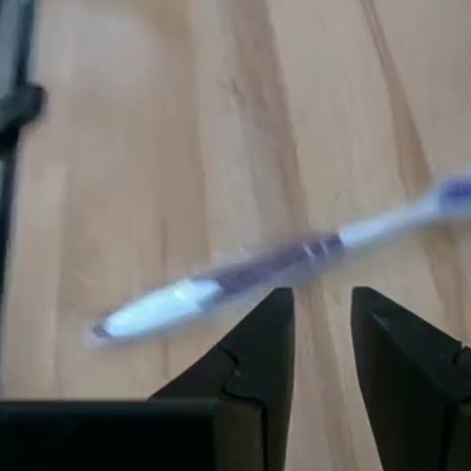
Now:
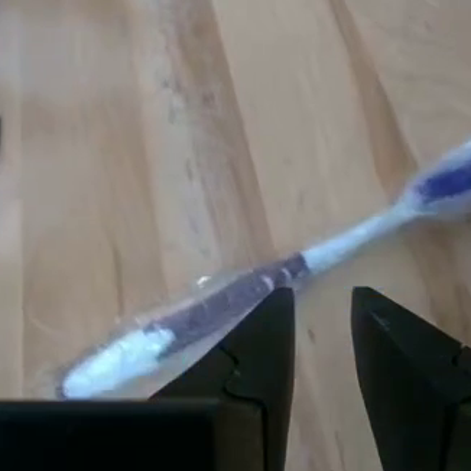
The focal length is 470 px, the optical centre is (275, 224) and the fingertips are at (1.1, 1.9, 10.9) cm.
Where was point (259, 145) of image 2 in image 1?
[304, 146]
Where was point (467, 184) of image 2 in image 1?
out of view
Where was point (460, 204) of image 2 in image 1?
[466, 210]
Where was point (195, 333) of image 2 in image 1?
[239, 286]
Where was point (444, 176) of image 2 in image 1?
[457, 188]
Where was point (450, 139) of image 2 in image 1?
[461, 160]
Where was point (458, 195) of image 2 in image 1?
[466, 204]
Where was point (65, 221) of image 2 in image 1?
[112, 188]
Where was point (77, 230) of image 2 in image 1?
[123, 196]
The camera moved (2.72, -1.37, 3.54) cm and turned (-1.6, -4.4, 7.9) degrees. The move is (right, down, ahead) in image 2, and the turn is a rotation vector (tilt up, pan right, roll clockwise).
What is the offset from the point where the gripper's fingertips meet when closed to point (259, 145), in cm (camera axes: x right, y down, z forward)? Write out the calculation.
In image 1: (304, 146)
Lens distortion: small
Without the rotation = (304, 146) rotated by (1.6, 4.4, -7.9) degrees = (329, 126)
Shift in x = 329 - 259 = 70 px
Pixels from centre = 329 - 275 = 54 px
Depth = (focal length * move right - pixels from centre * move ahead) / shift = (470 * 2.72 - 54 * 3.54) / 70 = (1278.4 - 191.16) / 70 = 1087.24 / 70 = 15.5 cm
Right of the camera = (x - centre x) * depth / focal length = (259 - 275) * 15.5 / 470 = -0.5 cm
Down from the camera = (y - centre y) * depth / focal length = (145 - 224) * 15.5 / 470 = -2.6 cm
From the fingertips = (right, down, depth) - fingertips = (-0.5, -2.6, 15.5) - (1.1, 1.9, 10.9) = (-1.6, -4.5, 4.6) cm
Would the fingertips close on that exact spot? no
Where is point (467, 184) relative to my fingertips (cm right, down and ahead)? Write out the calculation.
In image 1: out of view, so can't triangulate
Depth by eye ~ 10.0 cm
Right of the camera = (x - centre x) * depth / focal length = (467 - 275) * 10.0 / 470 = 4.1 cm
Down from the camera = (y - centre y) * depth / focal length = (184 - 224) * 10.0 / 470 = -0.9 cm
From the fingertips = (right, down, depth) - fingertips = (4.1, -0.9, 10.0) - (1.1, 1.9, 10.9) = (3.0, -2.8, -0.9) cm
Would the fingertips close on that exact spot? no
